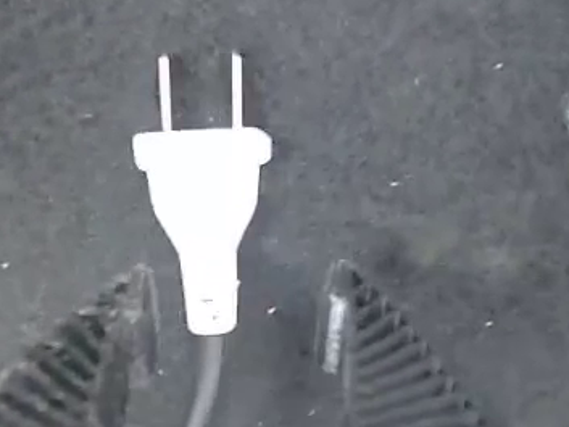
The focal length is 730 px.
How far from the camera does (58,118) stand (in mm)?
130

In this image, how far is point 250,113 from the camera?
13.4 cm

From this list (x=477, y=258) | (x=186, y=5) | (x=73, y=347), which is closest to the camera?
(x=73, y=347)

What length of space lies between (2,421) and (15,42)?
0.217ft

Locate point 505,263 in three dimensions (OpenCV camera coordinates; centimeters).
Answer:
(4.4, 1.0, 15.2)

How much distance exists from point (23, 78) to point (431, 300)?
91mm

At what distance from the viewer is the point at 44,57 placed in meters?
0.125

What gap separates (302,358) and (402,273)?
0.027m

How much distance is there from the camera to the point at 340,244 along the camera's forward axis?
14.6 centimetres

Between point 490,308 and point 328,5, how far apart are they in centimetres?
7.1

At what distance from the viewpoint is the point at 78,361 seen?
3.99 inches

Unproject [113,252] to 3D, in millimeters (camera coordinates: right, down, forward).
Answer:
(-33, 8, 140)

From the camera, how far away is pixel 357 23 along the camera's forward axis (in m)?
0.131

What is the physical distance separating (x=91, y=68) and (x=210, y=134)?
25 mm

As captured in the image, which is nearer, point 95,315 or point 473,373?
point 95,315

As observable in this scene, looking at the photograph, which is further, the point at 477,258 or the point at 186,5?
the point at 477,258

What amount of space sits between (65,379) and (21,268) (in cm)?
4.8

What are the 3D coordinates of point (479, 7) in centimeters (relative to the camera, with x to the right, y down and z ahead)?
(3.4, -3.7, 13.3)

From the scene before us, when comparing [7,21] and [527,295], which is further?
[527,295]

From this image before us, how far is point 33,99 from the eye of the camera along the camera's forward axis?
128mm

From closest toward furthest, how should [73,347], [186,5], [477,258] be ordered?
[73,347] → [186,5] → [477,258]

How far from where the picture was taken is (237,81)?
13.2cm

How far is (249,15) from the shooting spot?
128 mm
